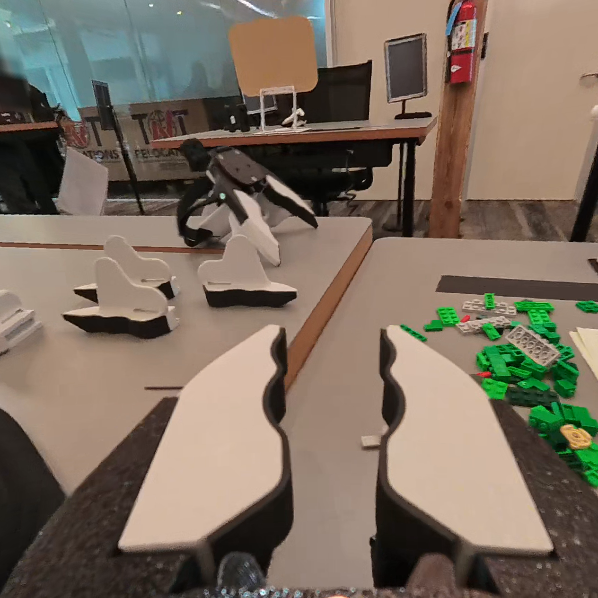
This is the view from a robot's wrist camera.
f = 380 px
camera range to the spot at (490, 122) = 11 ft.
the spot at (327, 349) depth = 1 ft.
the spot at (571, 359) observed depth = 1 ft.
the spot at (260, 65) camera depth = 6 ft.
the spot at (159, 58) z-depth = 14 ft.
